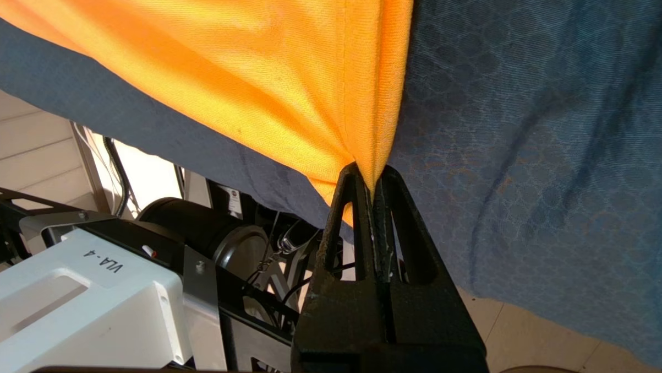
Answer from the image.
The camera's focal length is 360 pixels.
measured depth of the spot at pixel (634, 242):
4.5 inches
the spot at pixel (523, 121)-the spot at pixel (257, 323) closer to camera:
The spot at pixel (523, 121)
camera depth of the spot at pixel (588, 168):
4.4 inches
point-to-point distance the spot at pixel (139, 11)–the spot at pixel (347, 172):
5.0 inches
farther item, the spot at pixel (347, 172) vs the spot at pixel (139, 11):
The spot at pixel (139, 11)
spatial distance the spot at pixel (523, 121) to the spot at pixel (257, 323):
11.5 inches
